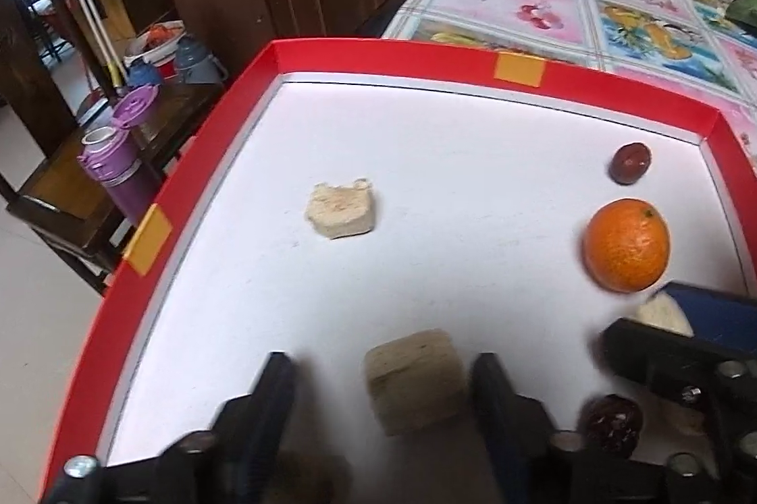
**Question:** If a tool must reach the red date near (631, 163) from the side facing the purple bottle near (115, 164), is that right or left, from the camera's view?
**Answer:** left

**Question:** To help a person at the camera spot the brown round fruit near (306, 479), should I tell them it's left or right of the red date near (631, 163)?
**Answer:** left

**Question:** If the camera were level and pointing due north, would the dark date near (610, 420) be toward the east or west?
**Answer:** east

**Question:** With +z pointing forward from the camera, does the dark date near (610, 420) have the lesser z coordinate compared with the purple bottle near (115, 164)?
**Answer:** yes

**Question:** Which side edge of the image does the tan chunk near (414, 391) manage to be nearer to than the purple bottle near (115, 164), left or right?
**Answer:** right

**Question:** Sorting by position in the frame with the lowest in the image listed first, which of the tan chunk near (414, 391) or the red date near (631, 163) comes first?
**Answer:** the tan chunk

